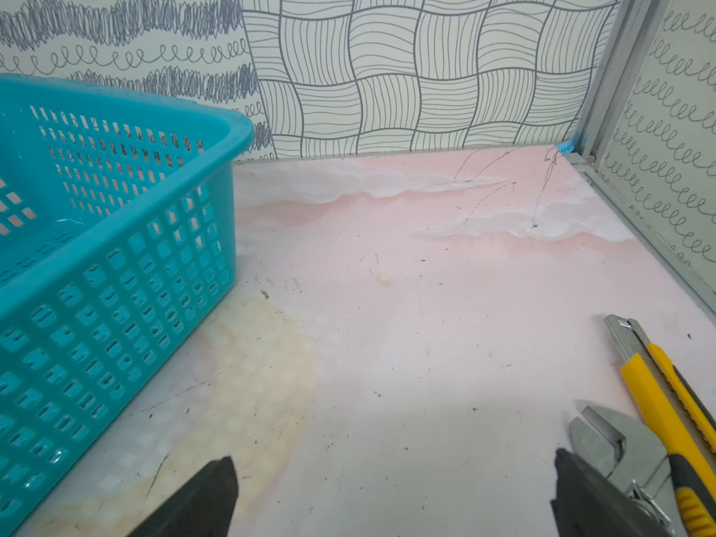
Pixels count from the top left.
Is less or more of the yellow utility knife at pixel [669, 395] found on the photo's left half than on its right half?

Less.

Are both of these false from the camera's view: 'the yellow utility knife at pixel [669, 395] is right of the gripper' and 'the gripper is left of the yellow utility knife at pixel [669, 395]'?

No.

